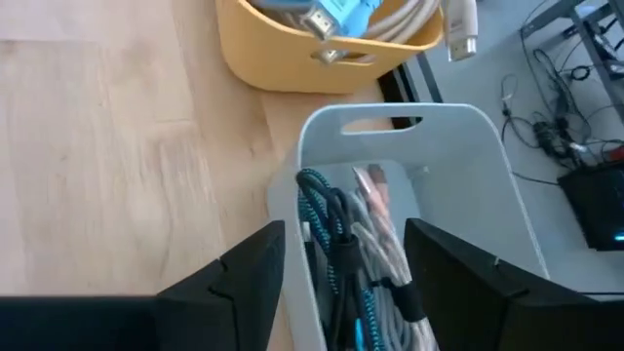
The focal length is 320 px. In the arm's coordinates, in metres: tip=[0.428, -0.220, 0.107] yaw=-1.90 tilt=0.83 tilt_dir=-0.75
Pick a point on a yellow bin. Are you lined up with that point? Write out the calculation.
Yellow bin: pixel (267, 49)
Going straight down, the gripper lands at: (297, 249)
Gap right in the image ≈ -0.021 m
Gap up in the image ≈ 0.109 m
Image right, in the arm's axes = (cos(yaw), sin(yaw)) = (cos(-1.90), sin(-1.90)) = (-0.323, -0.946)
Image up, in the arm's axes = (-sin(yaw), cos(yaw)) = (0.946, -0.323)
Move = gap right × image right + gap up × image up = -0.021 × (-0.323, -0.946) + 0.109 × (0.946, -0.323) = (0.110, -0.015) m
New position = tip + move = (0.428, -0.220) + (0.110, -0.015) = (0.538, -0.235) m
Distance to move = √(0.110² + (-0.015)²) = 0.111 m
Lined up (within 0.02 m)? 0.111 ≥ 0.02, so no
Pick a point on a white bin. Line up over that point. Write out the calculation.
White bin: pixel (441, 157)
Going straight down, the gripper lands at: (297, 249)
Gap right in the image ≈ 0.113 m
Gap up in the image ≈ 0.074 m
Image right, in the arm's axes = (cos(yaw), sin(yaw)) = (cos(-1.90), sin(-1.90)) = (-0.323, -0.946)
Image up, in the arm's axes = (-sin(yaw), cos(yaw)) = (0.946, -0.323)
Move = gap right × image right + gap up × image up = 0.113 × (-0.323, -0.946) + 0.074 × (0.946, -0.323) = (0.034, -0.131) m
New position = tip + move = (0.428, -0.220) + (0.034, -0.131) = (0.462, -0.351) m
Distance to move = √(0.034² + (-0.131)²) = 0.135 m
Lined up already (within 0.02 m)? 0.135 ≥ 0.02, so no
